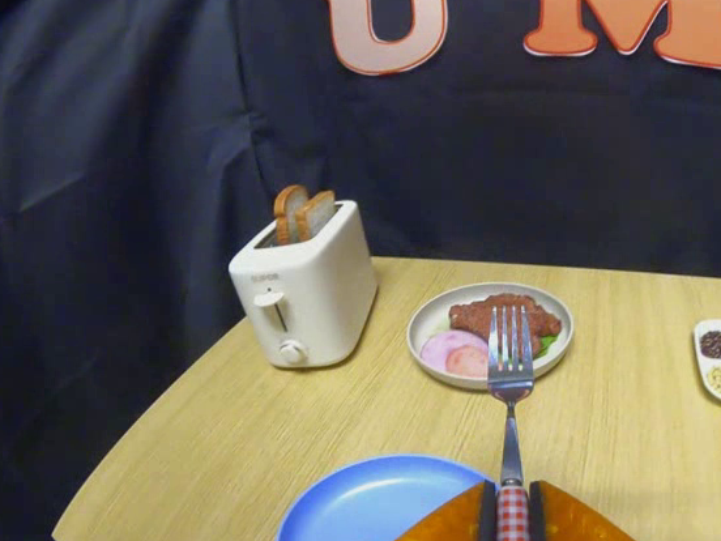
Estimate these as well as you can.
What's the z-distance of the table @ (634, 451) from the camera, in cm?
Estimated at 28.8 centimeters.
How far does the camera sit from the cream toaster @ (303, 299), in cm?
Maybe 47.8 centimeters.
Which is the more distant of pixel (596, 417) and pixel (513, 128)?
Pixel (513, 128), it's more distant.
From where this photo was taken, how far away is pixel (256, 386), in cm?
Somewhere near 52.7 centimeters.
is pixel (251, 294) further away than 99 centimeters from cam
No.
